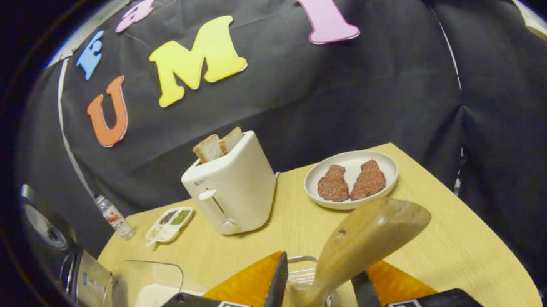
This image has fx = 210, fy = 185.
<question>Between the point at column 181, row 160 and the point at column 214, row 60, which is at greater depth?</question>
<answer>In terms of distance to the camera, between the point at column 181, row 160 and the point at column 214, row 60 the larger belongs to the point at column 181, row 160.</answer>
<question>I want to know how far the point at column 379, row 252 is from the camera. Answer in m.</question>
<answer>The range from the camera to the point at column 379, row 252 is 0.063 metres.</answer>
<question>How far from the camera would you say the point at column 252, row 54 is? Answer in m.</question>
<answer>The distance between the lens and the point at column 252, row 54 is 0.579 metres.</answer>
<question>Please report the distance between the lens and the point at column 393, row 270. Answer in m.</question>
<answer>The camera sees the point at column 393, row 270 at a depth of 0.086 metres.</answer>
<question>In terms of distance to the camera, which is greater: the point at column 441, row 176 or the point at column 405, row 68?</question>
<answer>Measured from the camera, the farther of the point at column 441, row 176 and the point at column 405, row 68 is the point at column 441, row 176.</answer>
